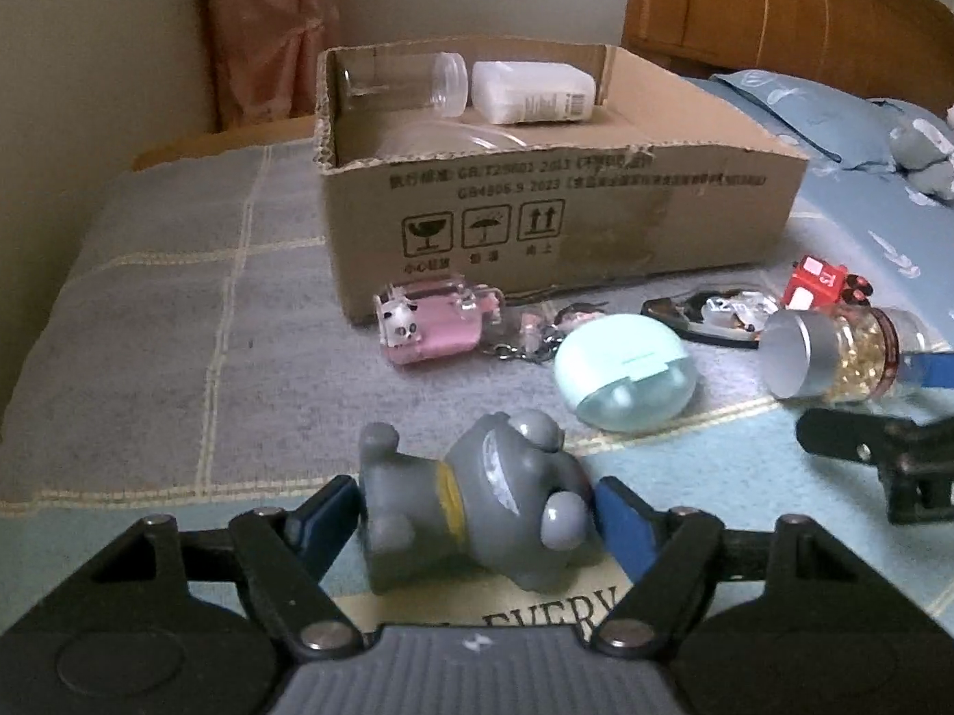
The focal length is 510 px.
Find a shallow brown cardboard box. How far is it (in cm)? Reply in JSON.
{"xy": [671, 180], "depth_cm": 20.8}
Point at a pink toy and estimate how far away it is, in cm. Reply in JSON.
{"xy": [427, 320], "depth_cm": 19.9}
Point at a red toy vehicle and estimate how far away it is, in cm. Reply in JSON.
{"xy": [818, 282], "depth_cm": 22.7}
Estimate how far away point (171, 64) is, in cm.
53.2
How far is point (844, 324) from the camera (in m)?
0.18
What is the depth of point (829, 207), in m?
0.62
